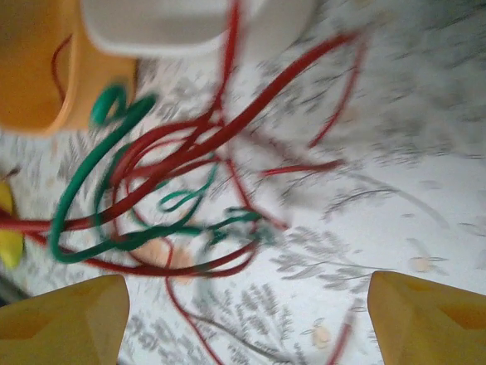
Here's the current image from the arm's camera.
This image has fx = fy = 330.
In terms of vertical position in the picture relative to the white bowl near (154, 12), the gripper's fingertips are further down.
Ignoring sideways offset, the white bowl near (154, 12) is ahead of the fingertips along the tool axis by 22.1 cm.
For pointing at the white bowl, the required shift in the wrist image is up.
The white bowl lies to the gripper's left.
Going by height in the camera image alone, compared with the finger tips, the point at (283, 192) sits higher.
